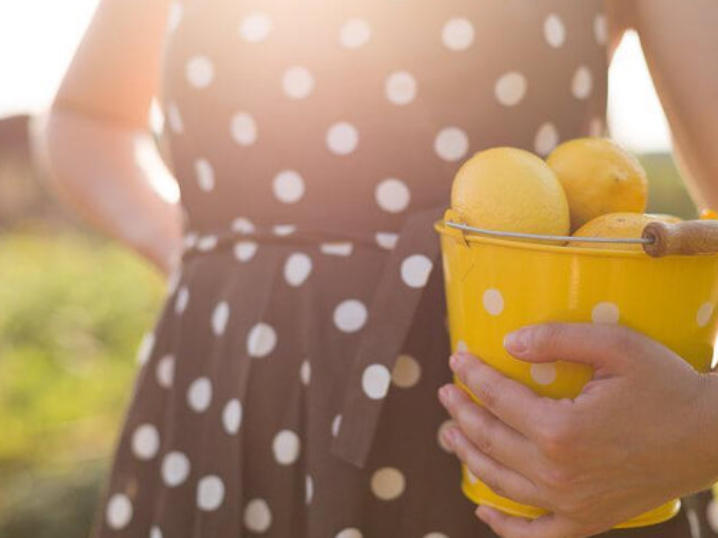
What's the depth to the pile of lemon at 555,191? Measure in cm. About 73.5 centimetres from the camera.
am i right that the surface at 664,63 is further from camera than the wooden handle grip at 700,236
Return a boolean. True
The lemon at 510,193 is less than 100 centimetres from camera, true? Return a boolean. True
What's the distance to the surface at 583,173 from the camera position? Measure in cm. The depth is 75.3 centimetres.
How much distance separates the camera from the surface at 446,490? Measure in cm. Looks like 84.8 centimetres.
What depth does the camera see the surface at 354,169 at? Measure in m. It's about 0.880 metres away.
